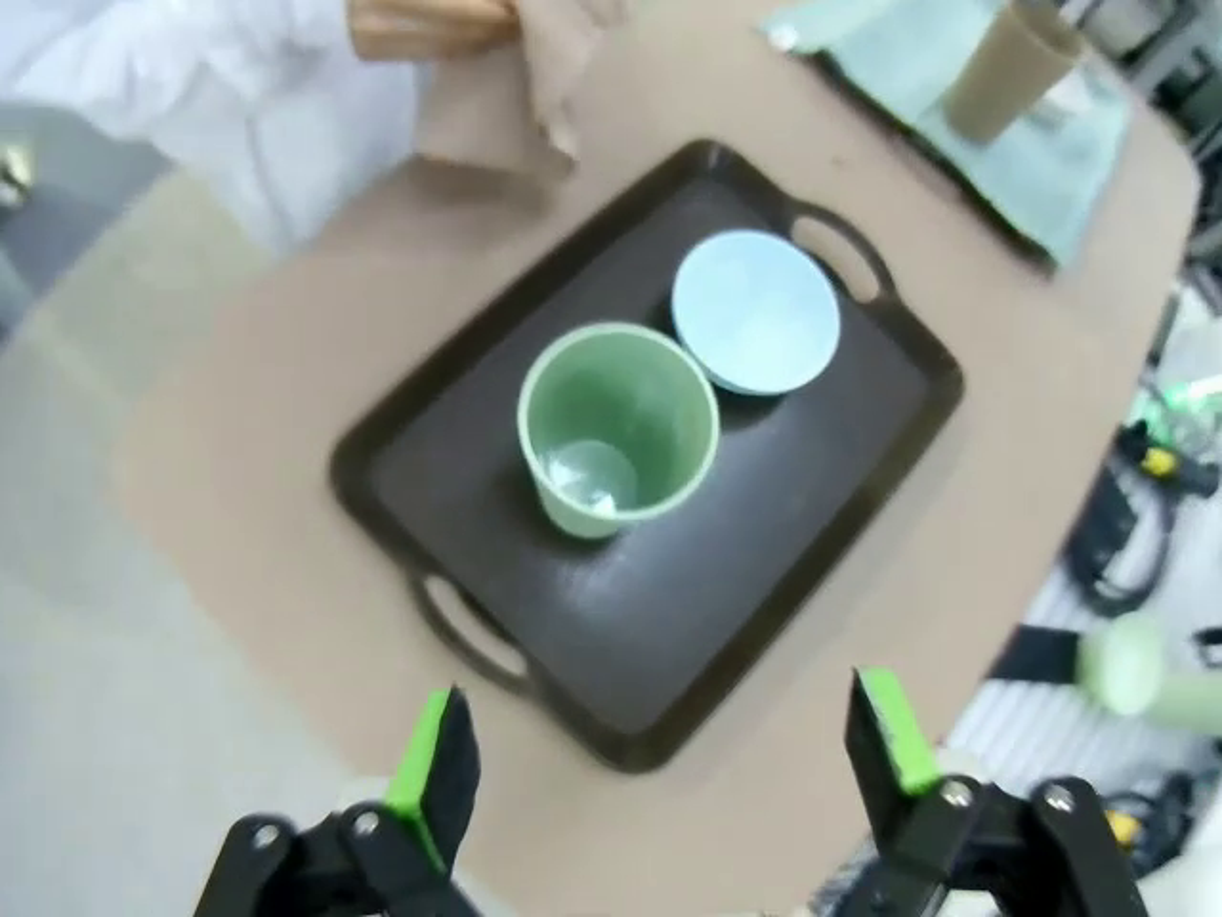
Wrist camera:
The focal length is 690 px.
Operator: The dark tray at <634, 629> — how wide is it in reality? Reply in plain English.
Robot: Somewhere near 282 mm.
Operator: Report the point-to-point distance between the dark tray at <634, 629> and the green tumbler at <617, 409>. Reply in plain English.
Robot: approx 142 mm
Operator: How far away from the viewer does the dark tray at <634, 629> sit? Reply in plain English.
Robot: Close to 435 mm.
